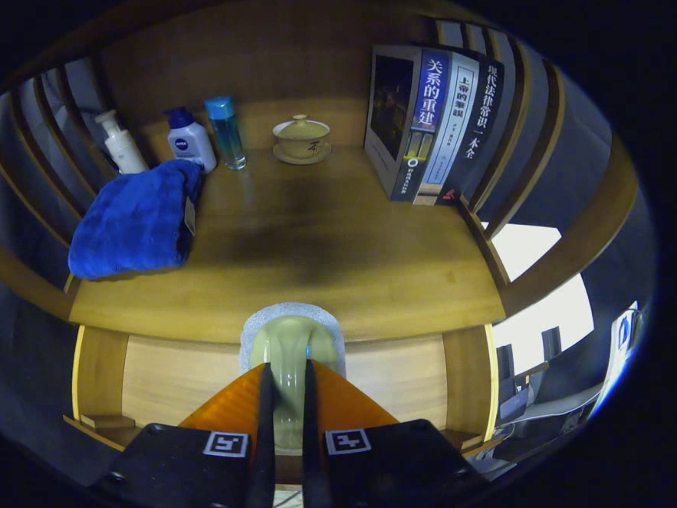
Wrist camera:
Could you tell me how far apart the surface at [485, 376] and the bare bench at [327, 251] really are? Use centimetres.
My estimate is 27cm.

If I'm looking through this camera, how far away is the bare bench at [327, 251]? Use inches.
11in, roughly.

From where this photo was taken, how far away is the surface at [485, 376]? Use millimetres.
Approximately 234mm.

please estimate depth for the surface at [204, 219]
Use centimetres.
Close to 29cm.

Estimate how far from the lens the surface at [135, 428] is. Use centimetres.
Looks like 19cm.

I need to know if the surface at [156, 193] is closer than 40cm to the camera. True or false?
True.

